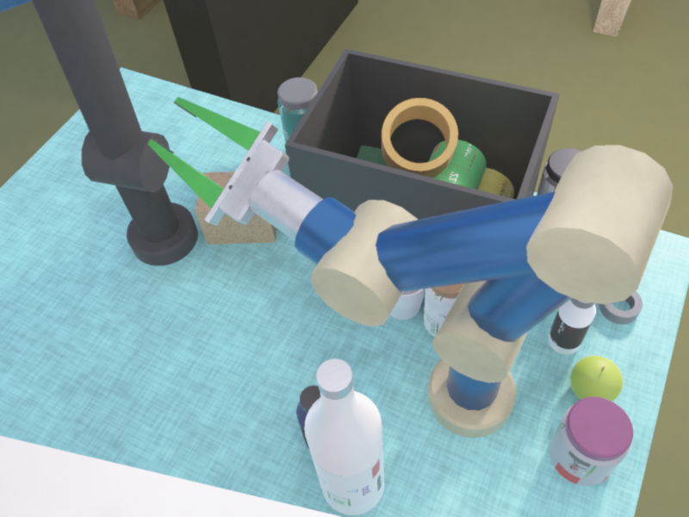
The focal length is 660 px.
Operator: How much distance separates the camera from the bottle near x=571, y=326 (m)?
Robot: about 0.822 metres
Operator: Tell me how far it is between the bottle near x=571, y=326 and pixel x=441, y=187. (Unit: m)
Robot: about 0.242 metres
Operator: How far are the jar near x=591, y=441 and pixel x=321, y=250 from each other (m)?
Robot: about 0.365 metres
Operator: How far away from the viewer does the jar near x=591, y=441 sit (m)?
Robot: about 0.712 metres
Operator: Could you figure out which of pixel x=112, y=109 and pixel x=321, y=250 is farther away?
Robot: pixel x=112, y=109
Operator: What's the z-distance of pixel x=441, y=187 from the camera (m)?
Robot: about 0.777 metres
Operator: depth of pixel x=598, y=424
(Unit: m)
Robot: about 0.723 metres
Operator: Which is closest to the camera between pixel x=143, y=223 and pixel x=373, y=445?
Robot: pixel x=373, y=445
